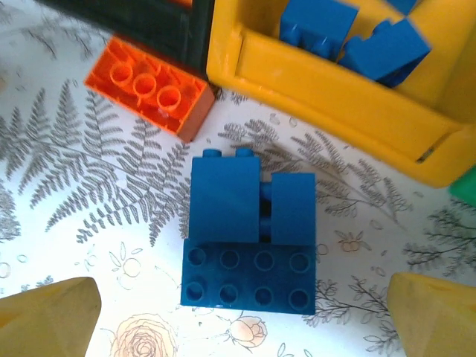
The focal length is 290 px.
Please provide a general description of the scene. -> Toy building bricks lie on a pale surface decorated with fern and flower drawings, with several blue ones joined together near the centre. A yellow container holding more blue bricks is at the upper right, beside a dark object at the top. Yellowish gripper fingers are visible at the lower left and lower right edges.
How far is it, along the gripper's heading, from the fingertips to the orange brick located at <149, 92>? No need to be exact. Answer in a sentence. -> That'd be 92mm.
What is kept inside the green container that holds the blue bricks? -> The container holding the blue bricks is yellow, not green.
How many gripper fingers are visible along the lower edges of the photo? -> Two.
